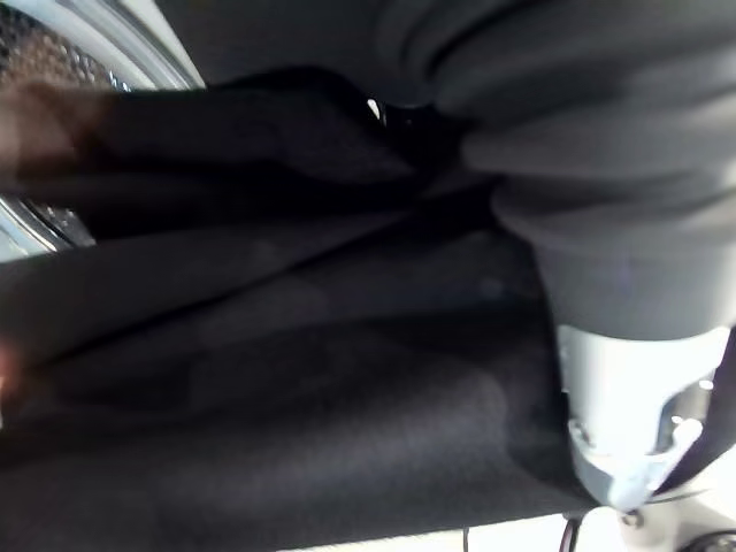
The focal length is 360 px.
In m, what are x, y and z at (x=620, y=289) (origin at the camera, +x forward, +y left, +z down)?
(0.069, -0.047, -0.002)

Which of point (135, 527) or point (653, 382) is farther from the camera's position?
point (135, 527)

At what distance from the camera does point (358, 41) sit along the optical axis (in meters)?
0.170

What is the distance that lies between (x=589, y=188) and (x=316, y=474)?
0.388 ft

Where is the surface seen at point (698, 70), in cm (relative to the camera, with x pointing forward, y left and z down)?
(4.8, -4.4, -3.1)

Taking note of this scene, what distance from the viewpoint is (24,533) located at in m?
0.100

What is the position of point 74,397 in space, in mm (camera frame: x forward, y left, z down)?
(115, 96, 32)

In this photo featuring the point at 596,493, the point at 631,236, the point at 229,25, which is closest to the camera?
the point at 631,236

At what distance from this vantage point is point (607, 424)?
9.2cm

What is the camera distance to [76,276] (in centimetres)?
11.7

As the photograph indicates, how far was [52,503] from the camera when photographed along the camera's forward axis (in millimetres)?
115

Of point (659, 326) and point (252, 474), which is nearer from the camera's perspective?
point (659, 326)

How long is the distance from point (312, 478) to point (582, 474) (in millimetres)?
85

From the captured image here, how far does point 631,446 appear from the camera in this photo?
0.091 meters

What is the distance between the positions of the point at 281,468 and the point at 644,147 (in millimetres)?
134

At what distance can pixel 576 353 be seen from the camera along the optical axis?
8.4 cm

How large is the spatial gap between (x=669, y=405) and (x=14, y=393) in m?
0.194

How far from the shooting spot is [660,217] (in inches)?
2.37

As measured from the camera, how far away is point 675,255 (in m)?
0.062

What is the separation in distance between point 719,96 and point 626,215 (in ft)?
0.067

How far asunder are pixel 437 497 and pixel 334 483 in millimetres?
36

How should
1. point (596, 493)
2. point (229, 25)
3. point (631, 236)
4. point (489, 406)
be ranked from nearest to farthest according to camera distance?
point (631, 236) < point (596, 493) < point (489, 406) < point (229, 25)

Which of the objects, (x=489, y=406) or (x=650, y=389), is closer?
(x=650, y=389)
